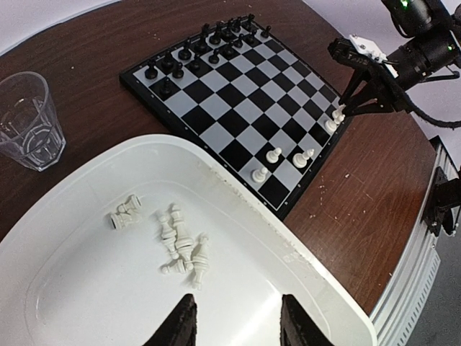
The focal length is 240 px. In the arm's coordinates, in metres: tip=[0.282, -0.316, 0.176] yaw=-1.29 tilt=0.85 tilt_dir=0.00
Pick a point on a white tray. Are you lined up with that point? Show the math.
White tray: at (83, 282)
Going straight down, the gripper lands at: (194, 285)
Error right in the picture ≈ -0.118 m
Error up in the picture ≈ -0.009 m
Picture right, in the arm's axes = (cos(yaw), sin(yaw)) = (cos(-1.29), sin(-1.29)) = (0.277, -0.961)
Picture up, in the arm's axes = (-sin(yaw), cos(yaw)) = (0.961, 0.277)
Move = error right × picture right + error up × picture up = -0.118 × (0.277, -0.961) + (-0.009) × (0.961, 0.277) = (-0.041, 0.111) m
Target = tip + move = (0.282, -0.316) + (-0.041, 0.111) = (0.241, -0.205) m
Distance to move = √((-0.041)² + 0.111²) = 0.118 m
Lined up (within 0.02 m)? 0.118 ≥ 0.02, so no
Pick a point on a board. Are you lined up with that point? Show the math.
Board: at (258, 101)
Going straight down, the gripper lands at: (194, 285)
Error right in the picture ≈ 0.071 m
Error up in the picture ≈ 0.240 m
Picture right, in the arm's axes = (cos(yaw), sin(yaw)) = (cos(-1.29), sin(-1.29)) = (0.277, -0.961)
Picture up, in the arm's axes = (-sin(yaw), cos(yaw)) = (0.961, 0.277)
Move = error right × picture right + error up × picture up = 0.071 × (0.277, -0.961) + 0.240 × (0.961, 0.277) = (0.250, -0.002) m
Target = tip + move = (0.282, -0.316) + (0.250, -0.002) = (0.532, -0.318) m
Distance to move = √(0.250² + (-0.002)²) = 0.250 m
Lined up (within 0.02 m)? 0.250 ≥ 0.02, so no
